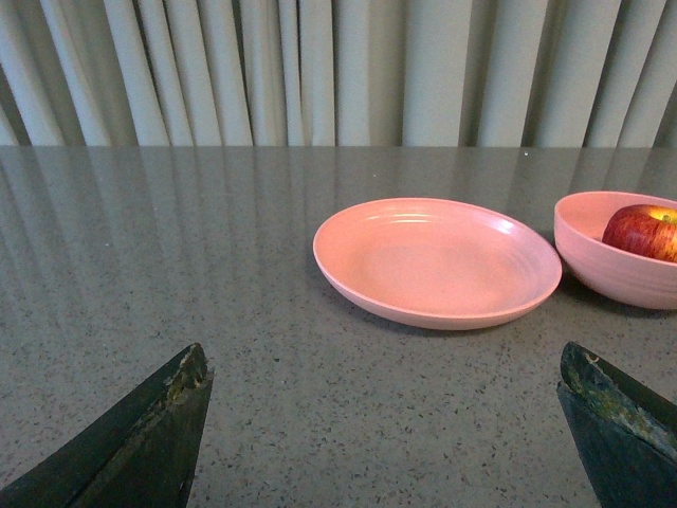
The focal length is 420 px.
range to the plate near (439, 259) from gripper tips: 11 inches
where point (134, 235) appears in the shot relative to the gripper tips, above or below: Above
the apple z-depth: 12 inches
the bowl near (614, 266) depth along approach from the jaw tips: 6 inches
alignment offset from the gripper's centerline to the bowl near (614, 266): Right 7 inches and down 3 inches
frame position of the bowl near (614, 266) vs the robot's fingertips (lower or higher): Higher
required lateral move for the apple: Right
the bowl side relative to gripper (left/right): Right
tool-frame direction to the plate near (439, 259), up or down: Down
